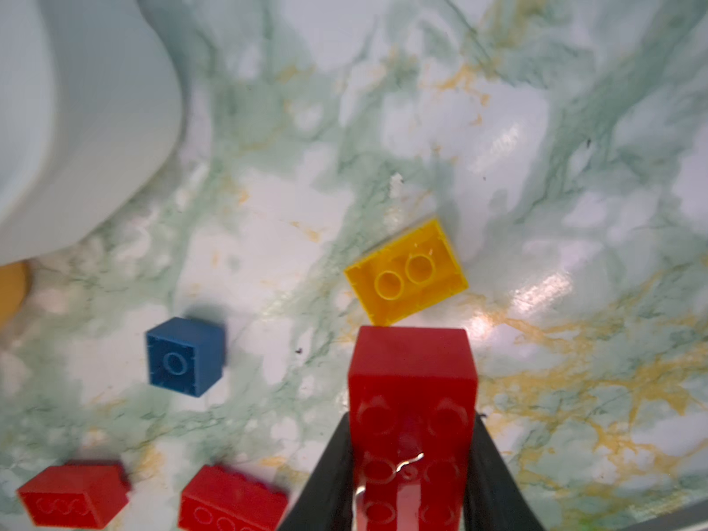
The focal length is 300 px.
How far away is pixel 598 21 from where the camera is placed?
0.336 ft

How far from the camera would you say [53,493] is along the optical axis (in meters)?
0.24

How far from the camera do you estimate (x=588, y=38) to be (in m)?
0.10

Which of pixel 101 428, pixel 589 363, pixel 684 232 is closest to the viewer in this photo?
pixel 684 232

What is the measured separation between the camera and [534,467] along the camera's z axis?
15.7cm

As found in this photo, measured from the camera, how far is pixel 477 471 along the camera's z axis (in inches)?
2.60

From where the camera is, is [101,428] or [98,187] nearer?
[98,187]

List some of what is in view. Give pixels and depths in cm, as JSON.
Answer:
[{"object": "yellow brick", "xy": [408, 271], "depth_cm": 12.8}, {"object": "long red brick", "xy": [411, 368], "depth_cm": 7.1}]

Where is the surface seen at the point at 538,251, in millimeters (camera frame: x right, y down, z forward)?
(88, -6, 130)

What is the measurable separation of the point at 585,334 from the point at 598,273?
0.03 m

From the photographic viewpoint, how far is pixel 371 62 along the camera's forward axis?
5.21 inches

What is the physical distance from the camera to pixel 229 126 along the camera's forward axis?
6.30 inches

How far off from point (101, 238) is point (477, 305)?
219 millimetres

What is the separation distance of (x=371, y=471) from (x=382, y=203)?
10.5 centimetres

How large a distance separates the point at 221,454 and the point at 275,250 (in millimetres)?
147

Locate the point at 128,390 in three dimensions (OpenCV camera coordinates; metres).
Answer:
(-0.149, 0.079, 0.231)

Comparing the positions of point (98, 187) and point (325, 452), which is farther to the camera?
point (98, 187)

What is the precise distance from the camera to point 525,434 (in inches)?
6.07
